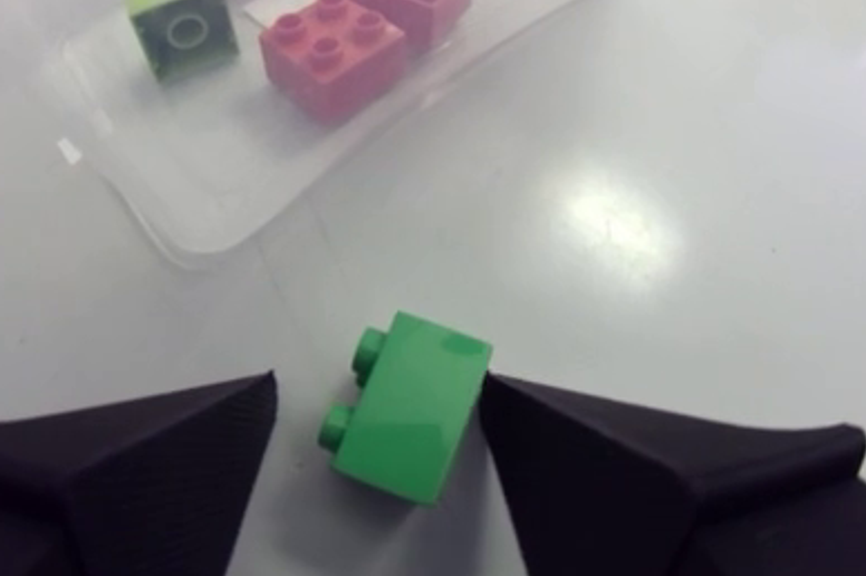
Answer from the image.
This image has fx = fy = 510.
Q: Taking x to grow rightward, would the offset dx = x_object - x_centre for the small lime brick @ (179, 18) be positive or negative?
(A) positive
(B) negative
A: B
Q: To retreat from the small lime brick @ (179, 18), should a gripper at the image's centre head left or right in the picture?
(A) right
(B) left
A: A
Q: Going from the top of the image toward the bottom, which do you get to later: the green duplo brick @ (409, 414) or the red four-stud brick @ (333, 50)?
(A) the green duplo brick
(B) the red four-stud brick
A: A
